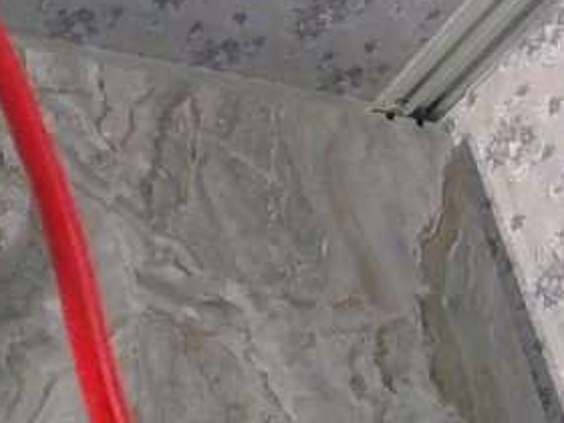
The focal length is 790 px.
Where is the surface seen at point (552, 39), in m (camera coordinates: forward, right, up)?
(0.592, 0.192, 0.124)

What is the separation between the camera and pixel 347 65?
0.66 m

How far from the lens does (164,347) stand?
0.42 m

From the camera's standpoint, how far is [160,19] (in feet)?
1.88

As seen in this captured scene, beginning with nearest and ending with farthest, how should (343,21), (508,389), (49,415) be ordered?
(49,415), (508,389), (343,21)

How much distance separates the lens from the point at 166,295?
442 mm

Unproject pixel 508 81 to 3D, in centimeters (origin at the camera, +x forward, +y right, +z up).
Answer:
(62.7, 17.1, 10.0)

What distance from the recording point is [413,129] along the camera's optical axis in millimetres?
628

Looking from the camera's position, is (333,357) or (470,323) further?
(470,323)

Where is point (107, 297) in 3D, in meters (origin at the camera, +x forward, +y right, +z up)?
(0.423, -0.095, -0.047)

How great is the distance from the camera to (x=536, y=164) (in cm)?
59.1

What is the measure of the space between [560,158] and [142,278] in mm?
311

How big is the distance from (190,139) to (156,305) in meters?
0.13

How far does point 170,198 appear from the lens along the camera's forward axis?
479 millimetres

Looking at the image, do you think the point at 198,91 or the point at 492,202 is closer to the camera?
the point at 198,91

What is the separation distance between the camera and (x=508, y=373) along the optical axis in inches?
21.14

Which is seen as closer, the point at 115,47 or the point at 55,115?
the point at 55,115

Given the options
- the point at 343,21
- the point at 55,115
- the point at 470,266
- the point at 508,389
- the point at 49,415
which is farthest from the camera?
the point at 343,21

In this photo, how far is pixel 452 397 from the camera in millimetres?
503

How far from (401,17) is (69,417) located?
40.3 cm

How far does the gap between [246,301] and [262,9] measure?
23.5 cm

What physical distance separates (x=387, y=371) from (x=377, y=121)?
0.21 meters

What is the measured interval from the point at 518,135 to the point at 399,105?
4.53 inches
